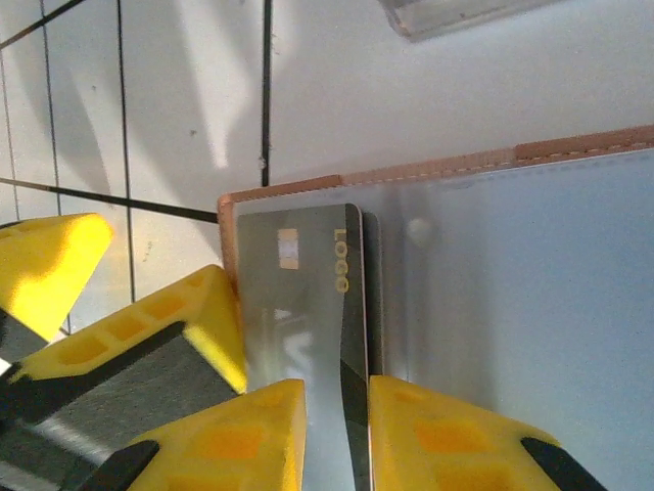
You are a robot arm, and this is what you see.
**What's the spatial distance between the grey credit card seen at (301, 297) and the surface at (482, 20)? Roughly is fine.**
8 cm

**Find which of the surface at (145, 319) and the surface at (476, 149) lies farther from the camera.**
The farther one is the surface at (145, 319).

**I need to know: is the surface at (482, 20) over 20 cm from the camera? Yes or no?**
No

**I'd like to know how much farther the surface at (73, 292) is than the surface at (416, 254) from where the camera is. Roughly is fine.**
The surface at (73, 292) is farther by 10 cm.

**Estimate depth: the grey credit card seen at (301, 297). Roughly is fine.**
Roughly 11 cm.

**What's the range from the camera to the surface at (151, 87)? Roughly is fine.**
It's about 17 cm away.

**I'd like the distance from the camera to the surface at (46, 256). Roughly is fine.**
Depth: 18 cm.

